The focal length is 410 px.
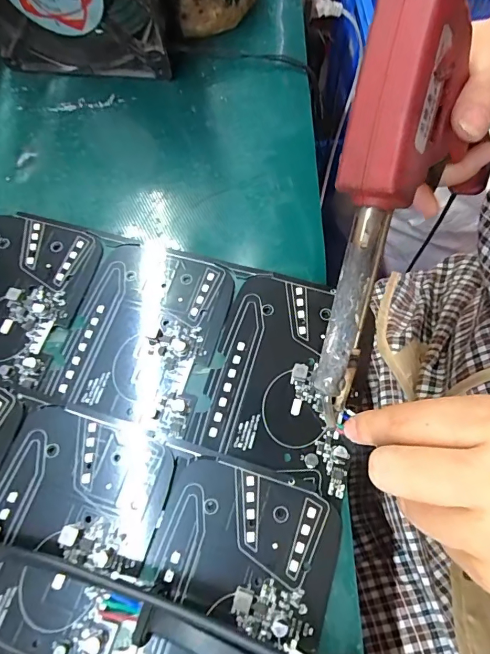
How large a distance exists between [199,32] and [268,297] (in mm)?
217

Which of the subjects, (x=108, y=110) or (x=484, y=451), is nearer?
(x=484, y=451)

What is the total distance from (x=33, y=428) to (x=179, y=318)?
87 millimetres

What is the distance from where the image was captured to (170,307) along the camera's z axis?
22.8 cm

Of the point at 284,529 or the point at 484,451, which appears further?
the point at 284,529

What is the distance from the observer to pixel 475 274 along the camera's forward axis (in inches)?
12.85

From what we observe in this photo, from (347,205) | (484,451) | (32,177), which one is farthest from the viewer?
(347,205)

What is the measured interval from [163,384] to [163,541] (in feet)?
0.233

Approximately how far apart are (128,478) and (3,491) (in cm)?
5.6

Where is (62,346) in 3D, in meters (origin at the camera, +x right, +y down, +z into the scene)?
(-0.095, 0.010, 0.225)

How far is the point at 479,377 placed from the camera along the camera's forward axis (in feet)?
0.791

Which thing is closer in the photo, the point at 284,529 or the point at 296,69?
the point at 284,529

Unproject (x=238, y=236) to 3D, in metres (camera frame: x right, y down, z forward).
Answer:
(-0.003, -0.054, 0.244)

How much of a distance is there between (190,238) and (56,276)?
0.077 metres

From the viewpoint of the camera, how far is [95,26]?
26.3 cm

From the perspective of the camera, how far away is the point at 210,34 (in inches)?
12.09

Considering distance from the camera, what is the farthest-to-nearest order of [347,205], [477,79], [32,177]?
1. [347,205]
2. [32,177]
3. [477,79]

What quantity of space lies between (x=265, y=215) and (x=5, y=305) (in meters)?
0.154

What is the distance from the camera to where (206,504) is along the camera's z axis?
7.49 inches

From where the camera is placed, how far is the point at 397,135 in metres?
0.150

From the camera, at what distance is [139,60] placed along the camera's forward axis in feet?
0.925

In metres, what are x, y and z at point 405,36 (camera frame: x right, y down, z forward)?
(0.060, -0.108, 0.148)

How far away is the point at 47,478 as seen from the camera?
19.9 cm
